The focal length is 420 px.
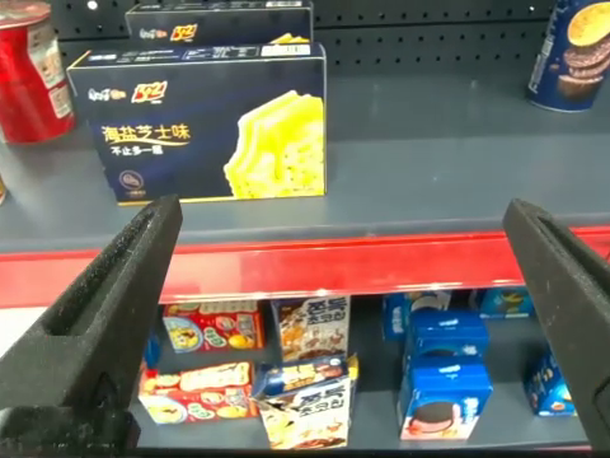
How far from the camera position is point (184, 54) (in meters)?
0.269

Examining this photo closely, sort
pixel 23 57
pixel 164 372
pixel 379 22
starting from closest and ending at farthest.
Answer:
pixel 23 57, pixel 379 22, pixel 164 372

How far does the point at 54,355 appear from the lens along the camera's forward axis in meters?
0.071

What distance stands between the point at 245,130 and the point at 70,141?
0.734ft

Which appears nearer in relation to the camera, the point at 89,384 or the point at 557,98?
the point at 89,384

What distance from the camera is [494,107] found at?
1.416 feet

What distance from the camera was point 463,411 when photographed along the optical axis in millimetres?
514

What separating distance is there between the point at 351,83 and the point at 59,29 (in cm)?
32.7

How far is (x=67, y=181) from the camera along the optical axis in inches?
13.94

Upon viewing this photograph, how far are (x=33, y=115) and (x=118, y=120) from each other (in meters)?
0.180

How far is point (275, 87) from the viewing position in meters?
0.265

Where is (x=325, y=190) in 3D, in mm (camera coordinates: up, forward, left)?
(29, 321, -16)

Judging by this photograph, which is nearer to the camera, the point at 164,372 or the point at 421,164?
the point at 421,164

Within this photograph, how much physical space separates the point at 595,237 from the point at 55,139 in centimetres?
47.4

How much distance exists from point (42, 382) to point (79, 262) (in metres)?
0.259

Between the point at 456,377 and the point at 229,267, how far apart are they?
34.4cm

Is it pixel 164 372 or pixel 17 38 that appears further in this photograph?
pixel 164 372

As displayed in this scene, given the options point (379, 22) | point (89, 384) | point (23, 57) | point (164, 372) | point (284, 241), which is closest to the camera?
point (89, 384)

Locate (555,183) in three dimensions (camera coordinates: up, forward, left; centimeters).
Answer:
(3.5, 32.6, -19.6)

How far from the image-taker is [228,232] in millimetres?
295

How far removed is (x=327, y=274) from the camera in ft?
0.979

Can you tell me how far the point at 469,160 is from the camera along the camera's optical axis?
35.7 centimetres

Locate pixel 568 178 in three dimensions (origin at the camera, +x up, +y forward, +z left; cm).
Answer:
(4.0, 33.2, -20.9)
